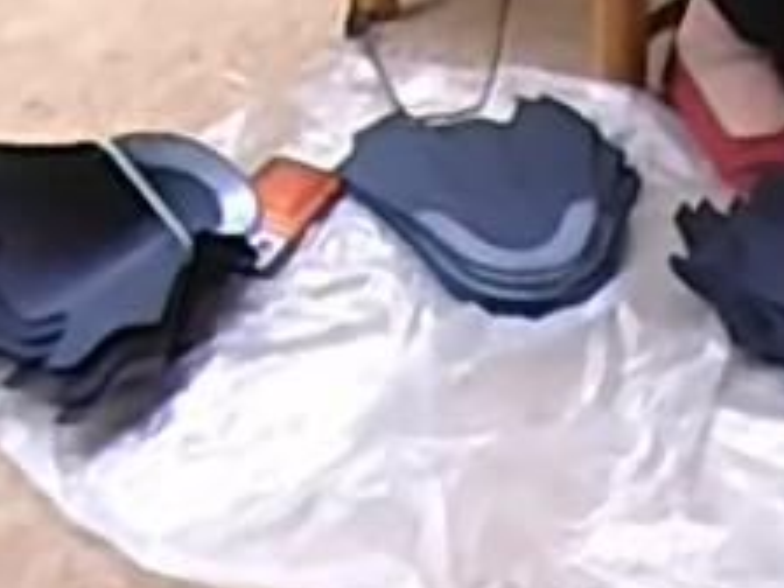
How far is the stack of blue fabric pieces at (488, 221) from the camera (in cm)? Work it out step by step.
Edge pixels: (340, 176), (640, 178)
Real size ≈ 24.1 cm
Size in pixels = √((640 - 340)² + (178 - 176)²) = 300 px
Focal length ≈ 1970 px
Depth = focal length · real size / size in pixels = 1970 · 24.1 / 300 = 158.3 cm
